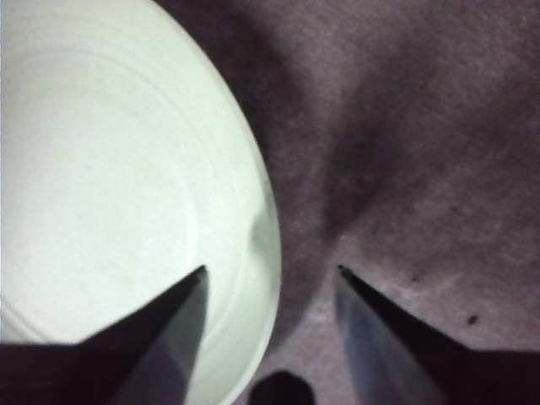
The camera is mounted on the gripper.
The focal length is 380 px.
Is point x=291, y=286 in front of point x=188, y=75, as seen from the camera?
no
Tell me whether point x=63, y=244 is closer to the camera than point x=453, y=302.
no
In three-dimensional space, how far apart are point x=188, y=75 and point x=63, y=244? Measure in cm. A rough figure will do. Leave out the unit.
11
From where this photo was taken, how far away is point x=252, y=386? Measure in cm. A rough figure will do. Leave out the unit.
18
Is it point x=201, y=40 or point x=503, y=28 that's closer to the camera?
point x=503, y=28
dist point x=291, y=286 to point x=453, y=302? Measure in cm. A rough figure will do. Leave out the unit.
6
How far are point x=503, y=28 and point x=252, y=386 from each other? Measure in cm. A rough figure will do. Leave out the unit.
17
